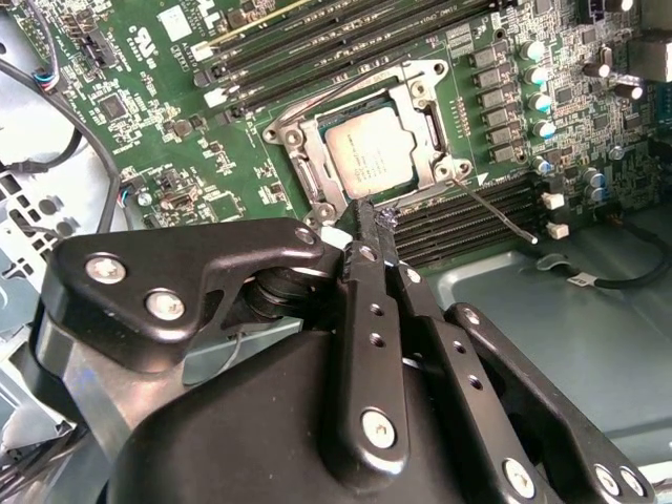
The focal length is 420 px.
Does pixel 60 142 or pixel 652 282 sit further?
pixel 60 142

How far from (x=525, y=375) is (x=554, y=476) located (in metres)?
0.02

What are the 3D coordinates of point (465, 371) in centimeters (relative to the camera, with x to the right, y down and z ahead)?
(2.7, 2.5, 8.6)

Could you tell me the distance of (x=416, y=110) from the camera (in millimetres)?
217

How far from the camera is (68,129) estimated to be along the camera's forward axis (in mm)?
241

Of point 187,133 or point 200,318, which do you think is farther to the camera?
point 187,133

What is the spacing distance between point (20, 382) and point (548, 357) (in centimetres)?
26.6

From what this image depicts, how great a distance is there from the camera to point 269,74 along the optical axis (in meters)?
0.21

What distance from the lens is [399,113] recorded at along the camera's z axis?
8.42 inches

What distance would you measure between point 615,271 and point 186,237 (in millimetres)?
222

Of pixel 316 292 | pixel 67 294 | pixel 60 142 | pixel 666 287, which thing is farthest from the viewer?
pixel 60 142

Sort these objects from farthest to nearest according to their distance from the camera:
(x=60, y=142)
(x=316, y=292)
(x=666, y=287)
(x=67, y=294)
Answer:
(x=60, y=142) → (x=666, y=287) → (x=316, y=292) → (x=67, y=294)

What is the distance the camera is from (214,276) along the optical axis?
3.45 inches

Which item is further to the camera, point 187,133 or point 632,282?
point 187,133

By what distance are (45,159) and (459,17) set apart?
245 mm

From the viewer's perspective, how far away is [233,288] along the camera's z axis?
9.6 centimetres

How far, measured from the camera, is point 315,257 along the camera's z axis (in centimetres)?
11.2

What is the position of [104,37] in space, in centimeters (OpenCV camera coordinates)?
(-11.5, -10.7, 20.6)

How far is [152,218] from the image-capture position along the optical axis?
25.3 cm

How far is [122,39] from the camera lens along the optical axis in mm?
207

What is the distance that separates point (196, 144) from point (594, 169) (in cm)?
22.5

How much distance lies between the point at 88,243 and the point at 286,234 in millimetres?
47

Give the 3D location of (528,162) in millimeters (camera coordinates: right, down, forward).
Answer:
(109, -49, 232)
